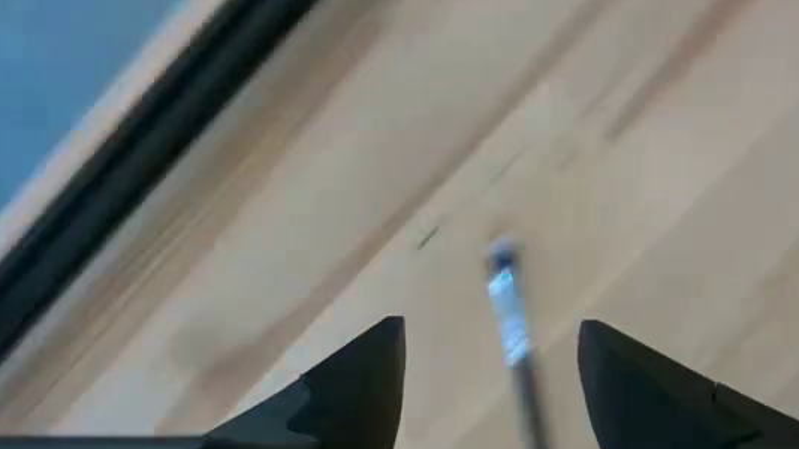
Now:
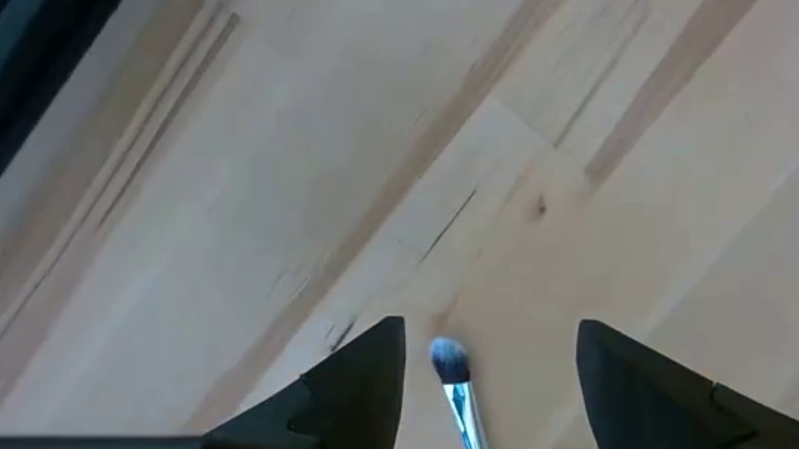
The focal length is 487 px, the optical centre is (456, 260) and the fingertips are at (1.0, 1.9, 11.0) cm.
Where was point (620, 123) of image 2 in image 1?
[631, 101]
